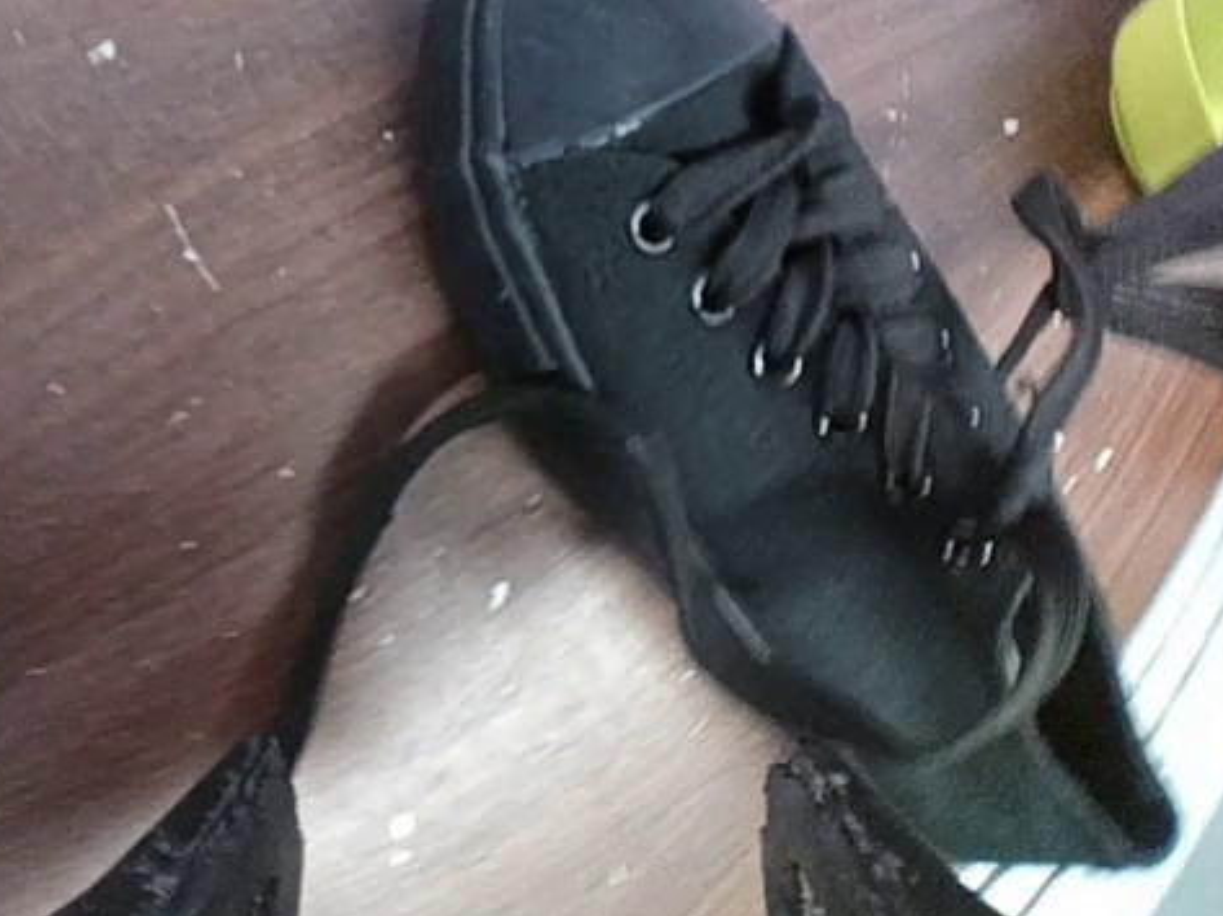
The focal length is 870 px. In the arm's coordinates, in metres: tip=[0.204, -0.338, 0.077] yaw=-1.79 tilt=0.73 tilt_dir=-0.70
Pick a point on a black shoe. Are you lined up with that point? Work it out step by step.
Black shoe: pixel (670, 241)
Going straight down, the gripper lands at: (395, 683)
Error right in the picture ≈ 0.035 m
Error up in the picture ≈ 0.077 m
Picture right, in the arm's axes = (cos(yaw), sin(yaw)) = (cos(-1.79), sin(-1.79)) = (-0.217, -0.976)
Picture up, in the arm's axes = (-sin(yaw), cos(yaw)) = (0.976, -0.217)
Move = error right · picture right + error up · picture up = 0.035 · (-0.217, -0.976) + 0.077 · (0.976, -0.217) = (0.068, -0.051) m
Goal = tip + move = (0.204, -0.338) + (0.068, -0.051) = (0.272, -0.389) m
Length of the move = √(0.068² + (-0.051)²) = 0.085 m
Lined up (within 0.02 m)? 0.085 ≥ 0.02, so no
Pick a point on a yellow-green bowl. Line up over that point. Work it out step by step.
Yellow-green bowl: pixel (1188, 63)
Going straight down, the gripper lands at: (395, 683)
Error right in the picture ≈ 0.247 m
Error up in the picture ≈ 0.171 m
Picture right, in the arm's axes = (cos(yaw), sin(yaw)) = (cos(-1.79), sin(-1.79)) = (-0.217, -0.976)
Picture up, in the arm's axes = (-sin(yaw), cos(yaw)) = (0.976, -0.217)
Move = error right · picture right + error up · picture up = 0.247 · (-0.217, -0.976) + 0.171 · (0.976, -0.217) = (0.113, -0.278) m
Goal = tip + move = (0.204, -0.338) + (0.113, -0.278) = (0.317, -0.616) m
Length of the move = √(0.113² + (-0.278)²) = 0.300 m
Lined up before moving (within 0.02 m)? 0.300 ≥ 0.02, so no
